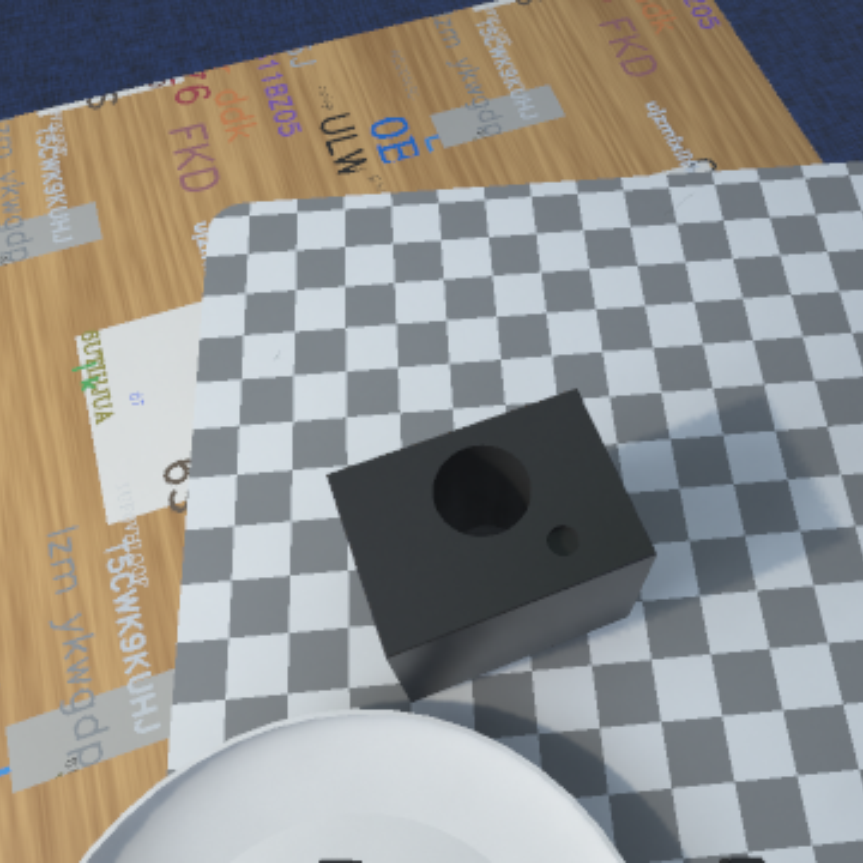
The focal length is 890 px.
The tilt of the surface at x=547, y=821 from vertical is 63°.
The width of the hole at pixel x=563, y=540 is 8mm.
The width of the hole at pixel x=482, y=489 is 26mm.
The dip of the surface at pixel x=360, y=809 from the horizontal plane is 10°.
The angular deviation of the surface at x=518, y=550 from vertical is 90°.
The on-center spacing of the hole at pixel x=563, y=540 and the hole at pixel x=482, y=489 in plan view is 25mm.
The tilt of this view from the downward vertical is 27°.
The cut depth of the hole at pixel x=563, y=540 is 3mm.
